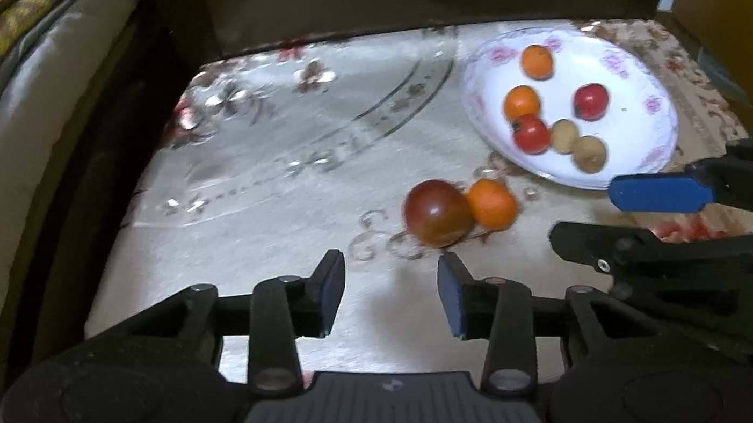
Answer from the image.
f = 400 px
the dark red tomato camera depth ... 0.233 m
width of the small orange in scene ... 0.029 m
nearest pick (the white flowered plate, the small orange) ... the small orange
